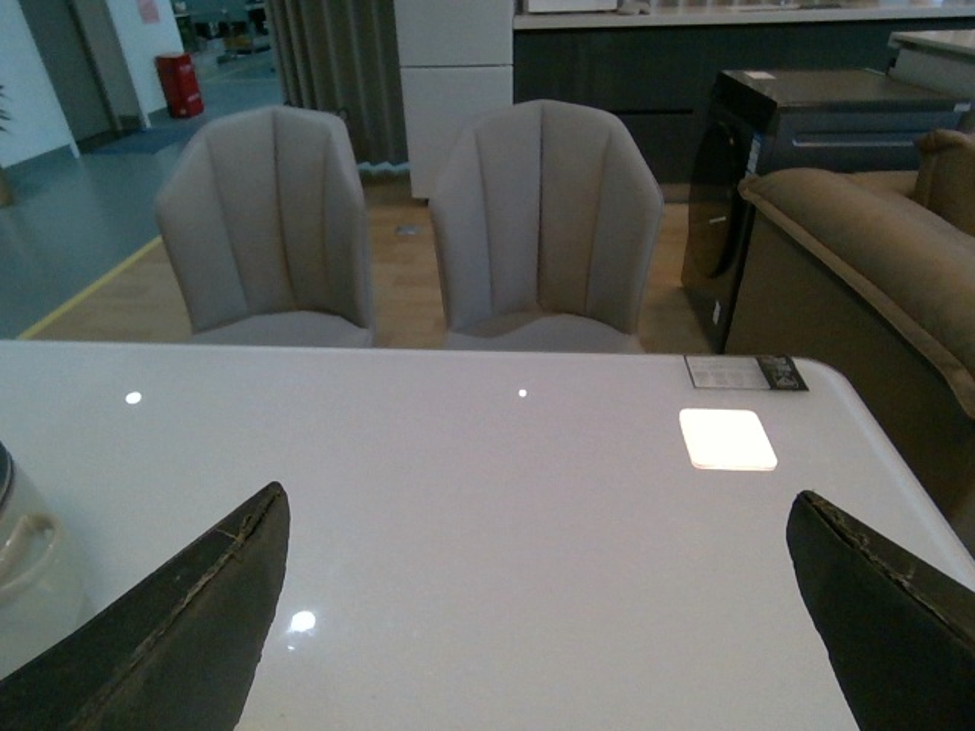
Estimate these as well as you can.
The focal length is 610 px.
[INFO] the pot handle near <35, 524> vert. offset from the gripper axis, wrist cam: Down 220 millimetres.
[INFO] fingertips to the pot handle near <35, 524> along approach axis: 220 millimetres.
[INFO] the pot handle near <35, 524> left or right of hand: Left.
